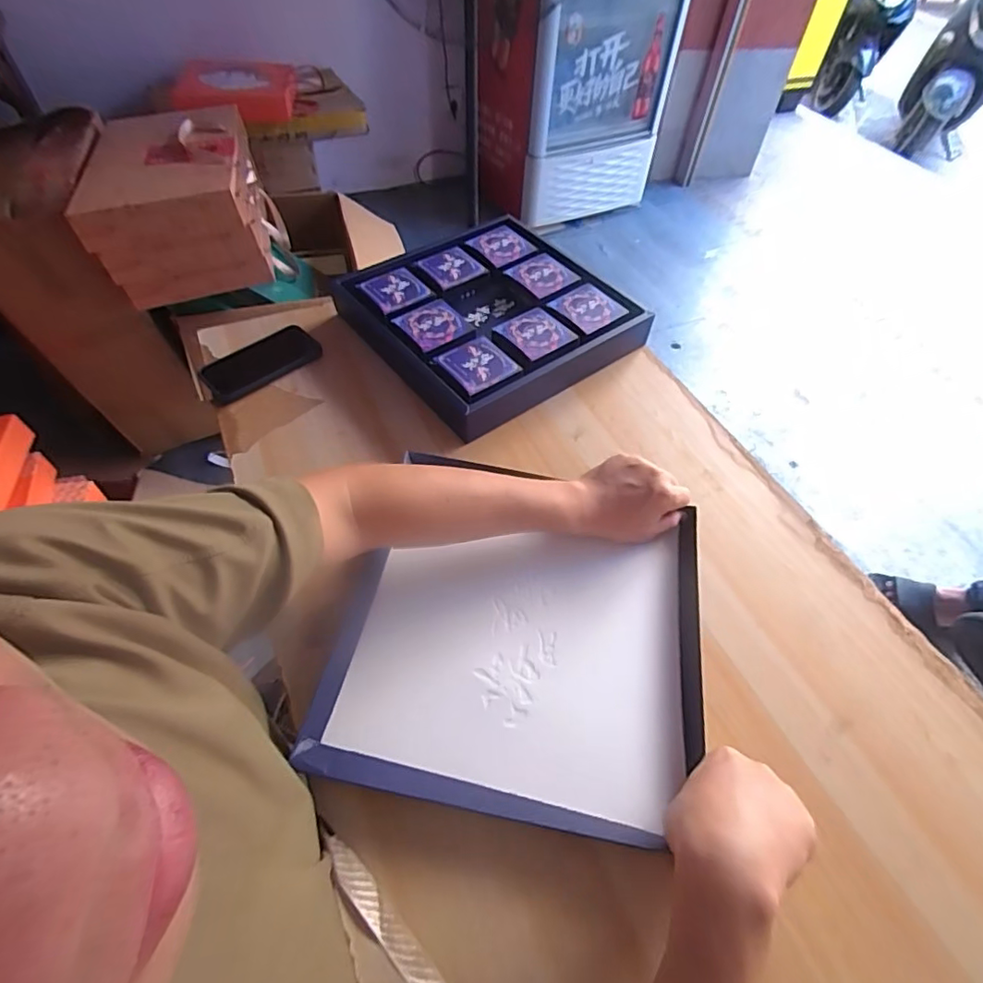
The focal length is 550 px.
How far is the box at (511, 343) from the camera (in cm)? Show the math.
Endpoints: (331, 289), (653, 320)
Real size: about 49.4 cm
Size in the image = sqrt((653 - 331)^2 + (320 - 289)^2) = 323 px
Depth = focal length * real size / size in the image = 550 * 49.4 / 323 = 84.1 cm
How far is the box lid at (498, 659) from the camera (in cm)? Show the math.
Endpoints: (292, 747), (704, 745)
Real size: about 42.1 cm
Size in the image = sqrt((704 - 292)^2 + (747 - 745)^2) = 412 px
Depth = focal length * real size / size in the image = 550 * 42.1 / 412 = 56.2 cm
